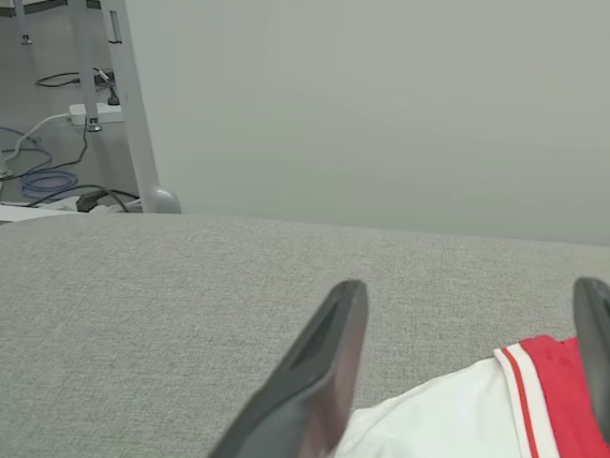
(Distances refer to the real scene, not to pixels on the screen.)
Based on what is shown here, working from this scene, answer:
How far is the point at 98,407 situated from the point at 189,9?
46.9 cm

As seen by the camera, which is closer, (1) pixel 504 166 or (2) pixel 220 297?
(2) pixel 220 297

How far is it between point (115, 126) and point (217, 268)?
1392 mm

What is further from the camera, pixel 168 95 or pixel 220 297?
pixel 168 95

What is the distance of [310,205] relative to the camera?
698mm

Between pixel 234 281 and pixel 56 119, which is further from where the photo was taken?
pixel 56 119

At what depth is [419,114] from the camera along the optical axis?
0.596 metres

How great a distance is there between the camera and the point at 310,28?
1.926 feet

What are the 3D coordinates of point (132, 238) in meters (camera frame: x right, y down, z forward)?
(-0.121, 0.008, 0.425)

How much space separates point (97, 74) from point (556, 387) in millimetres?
1771

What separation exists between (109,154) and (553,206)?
3.880 ft

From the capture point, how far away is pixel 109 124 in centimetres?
166.3

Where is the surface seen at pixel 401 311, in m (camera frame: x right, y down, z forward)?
(0.058, 0.050, 0.317)

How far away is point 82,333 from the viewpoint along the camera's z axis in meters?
0.326

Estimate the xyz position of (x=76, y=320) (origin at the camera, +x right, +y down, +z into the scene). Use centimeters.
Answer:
(-12.6, 5.3, 33.7)

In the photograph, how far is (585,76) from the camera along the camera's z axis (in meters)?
0.519

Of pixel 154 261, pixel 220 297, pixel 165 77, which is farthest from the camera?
pixel 165 77

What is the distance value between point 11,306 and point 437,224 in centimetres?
45.5

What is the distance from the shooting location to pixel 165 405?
0.270 metres

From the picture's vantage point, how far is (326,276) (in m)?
0.357

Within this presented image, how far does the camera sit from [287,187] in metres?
0.694

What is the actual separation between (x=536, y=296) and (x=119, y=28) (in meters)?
0.545

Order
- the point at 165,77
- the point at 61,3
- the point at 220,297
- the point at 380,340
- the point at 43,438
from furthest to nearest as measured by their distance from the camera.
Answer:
the point at 61,3, the point at 165,77, the point at 220,297, the point at 380,340, the point at 43,438
